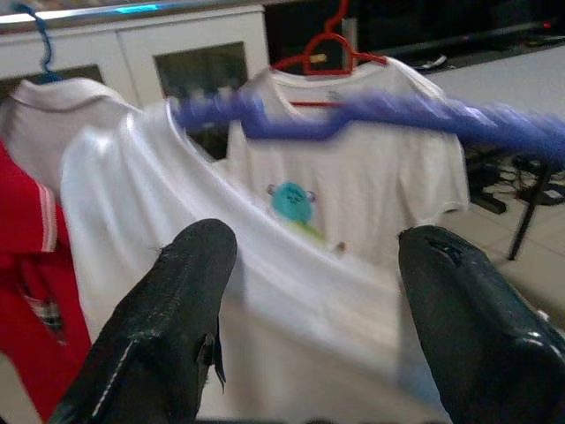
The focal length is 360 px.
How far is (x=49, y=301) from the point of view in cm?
44.7

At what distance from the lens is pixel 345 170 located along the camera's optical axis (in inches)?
25.04

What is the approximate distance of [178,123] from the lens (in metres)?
0.16

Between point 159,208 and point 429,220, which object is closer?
point 159,208

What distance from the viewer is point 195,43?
89.2cm

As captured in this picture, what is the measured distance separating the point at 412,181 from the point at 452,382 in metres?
0.57

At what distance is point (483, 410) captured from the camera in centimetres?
6.3

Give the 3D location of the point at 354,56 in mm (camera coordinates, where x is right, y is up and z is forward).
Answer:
(105, 236, 538)

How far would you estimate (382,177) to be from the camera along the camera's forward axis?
0.63 meters

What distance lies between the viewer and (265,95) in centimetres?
59.9

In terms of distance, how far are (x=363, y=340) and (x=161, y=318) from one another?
0.06m

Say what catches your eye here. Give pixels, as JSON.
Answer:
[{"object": "purple hanger", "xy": [371, 114]}]

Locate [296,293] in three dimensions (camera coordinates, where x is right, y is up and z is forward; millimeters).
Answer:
(3, -25, 108)

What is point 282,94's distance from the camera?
0.59 metres

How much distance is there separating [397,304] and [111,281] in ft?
0.35

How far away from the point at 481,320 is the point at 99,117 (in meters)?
0.46

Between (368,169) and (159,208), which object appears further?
(368,169)
